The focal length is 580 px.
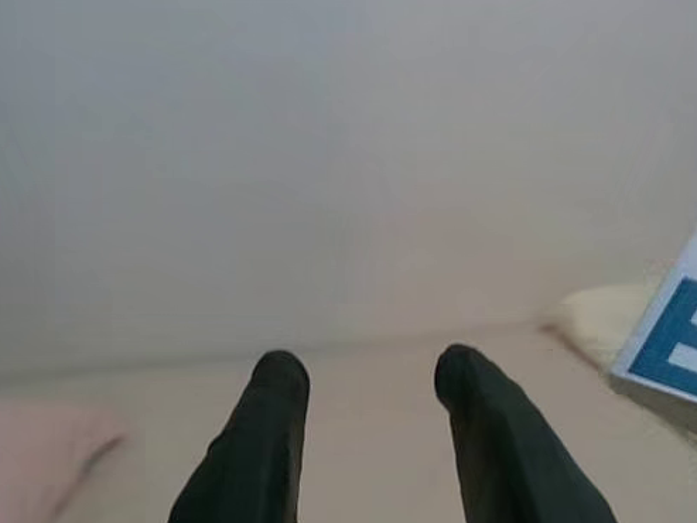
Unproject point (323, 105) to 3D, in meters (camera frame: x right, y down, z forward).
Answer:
(-0.039, -0.234, 0.875)

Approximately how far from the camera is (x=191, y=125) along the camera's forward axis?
849 mm

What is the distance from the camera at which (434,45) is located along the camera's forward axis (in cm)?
87.6

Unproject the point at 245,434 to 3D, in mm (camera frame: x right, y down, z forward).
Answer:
(-14, 23, 74)

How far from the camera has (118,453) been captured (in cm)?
78.2

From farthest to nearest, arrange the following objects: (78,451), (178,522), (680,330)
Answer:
(78,451) → (680,330) → (178,522)

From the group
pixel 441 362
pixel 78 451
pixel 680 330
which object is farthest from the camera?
pixel 78 451

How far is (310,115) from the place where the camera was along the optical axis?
0.88m

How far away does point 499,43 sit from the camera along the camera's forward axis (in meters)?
0.89

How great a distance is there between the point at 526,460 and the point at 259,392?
0.04m

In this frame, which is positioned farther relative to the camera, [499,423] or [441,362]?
[441,362]

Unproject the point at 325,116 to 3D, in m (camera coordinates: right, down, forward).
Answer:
(-0.035, -0.219, 0.882)

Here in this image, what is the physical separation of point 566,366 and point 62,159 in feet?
2.82

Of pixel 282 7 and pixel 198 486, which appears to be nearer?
pixel 198 486

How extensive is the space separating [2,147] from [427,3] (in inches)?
25.46

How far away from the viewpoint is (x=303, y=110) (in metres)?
0.87

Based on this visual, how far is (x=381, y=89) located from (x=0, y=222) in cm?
60.3

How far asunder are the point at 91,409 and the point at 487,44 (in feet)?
2.56

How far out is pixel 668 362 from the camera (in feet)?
0.64

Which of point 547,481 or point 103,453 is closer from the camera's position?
point 547,481

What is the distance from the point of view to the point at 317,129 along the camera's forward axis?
2.906 feet

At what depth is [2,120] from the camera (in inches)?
31.63

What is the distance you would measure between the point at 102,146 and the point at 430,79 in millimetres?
499
